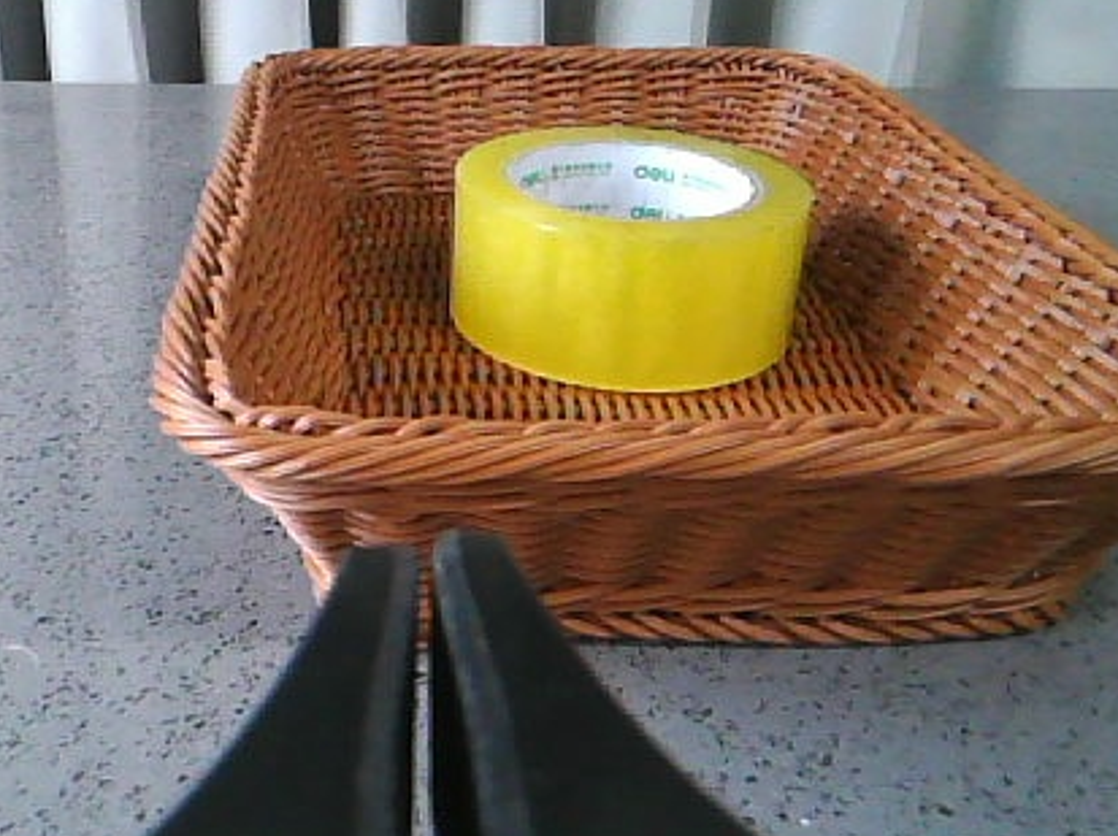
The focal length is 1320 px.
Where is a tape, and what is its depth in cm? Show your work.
Pixel: (626, 255)
Opposite edges: (454, 243), (797, 274)
Span in pixels = √((797 - 454)² + (274 - 243)²) = 344 px
Real span ≈ 10.5 cm
Distance from the camera = focal length · real span / span in pixels = 1320 · 10.5 / 344 = 40.3 cm
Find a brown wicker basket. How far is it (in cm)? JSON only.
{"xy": [626, 499], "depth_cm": 26.4}
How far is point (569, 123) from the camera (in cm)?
55.2
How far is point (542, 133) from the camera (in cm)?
45.6
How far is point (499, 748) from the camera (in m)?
0.078
